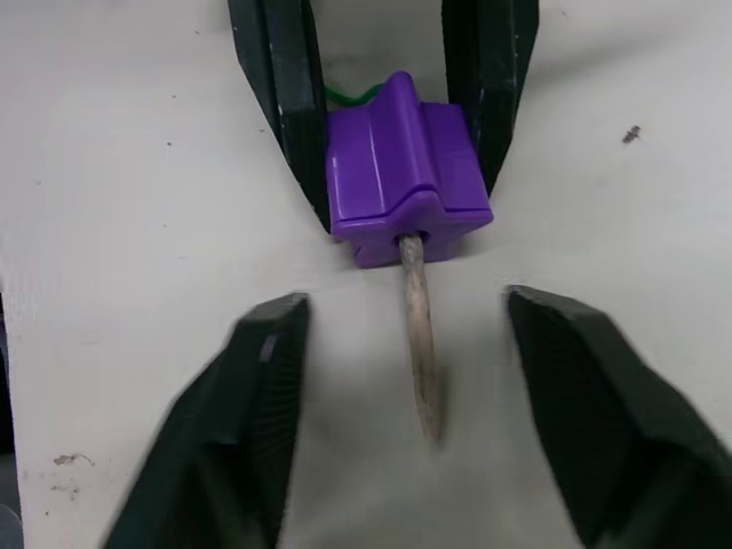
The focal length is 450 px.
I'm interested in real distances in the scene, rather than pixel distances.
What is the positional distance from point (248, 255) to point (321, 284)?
0.72 inches

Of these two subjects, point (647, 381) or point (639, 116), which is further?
point (639, 116)

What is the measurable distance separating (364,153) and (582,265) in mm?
56

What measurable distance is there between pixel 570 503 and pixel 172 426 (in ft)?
0.23

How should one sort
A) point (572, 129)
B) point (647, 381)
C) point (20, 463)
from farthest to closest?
point (572, 129), point (20, 463), point (647, 381)

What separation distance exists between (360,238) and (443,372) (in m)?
0.03

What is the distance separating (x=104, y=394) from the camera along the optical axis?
0.09 m

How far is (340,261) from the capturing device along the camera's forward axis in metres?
0.10

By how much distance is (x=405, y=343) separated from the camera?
0.10m

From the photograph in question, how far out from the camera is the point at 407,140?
89 millimetres

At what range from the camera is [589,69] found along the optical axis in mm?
122

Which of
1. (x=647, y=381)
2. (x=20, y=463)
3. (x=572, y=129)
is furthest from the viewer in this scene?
(x=572, y=129)

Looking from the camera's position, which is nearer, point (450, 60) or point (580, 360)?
point (580, 360)

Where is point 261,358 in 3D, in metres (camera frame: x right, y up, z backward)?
(-0.017, -0.014, -0.073)

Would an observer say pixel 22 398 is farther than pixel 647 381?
Yes

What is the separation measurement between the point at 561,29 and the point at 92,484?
6.30 inches

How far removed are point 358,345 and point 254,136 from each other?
6.0 centimetres

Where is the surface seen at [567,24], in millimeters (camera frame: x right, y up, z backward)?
(58, 71, -127)

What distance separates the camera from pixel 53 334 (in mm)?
96

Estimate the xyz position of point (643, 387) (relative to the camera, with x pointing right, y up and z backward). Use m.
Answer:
(0.041, -0.017, -0.065)

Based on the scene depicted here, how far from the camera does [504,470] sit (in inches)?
3.41

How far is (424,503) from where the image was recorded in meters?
0.09

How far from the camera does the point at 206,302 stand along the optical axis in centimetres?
9.9
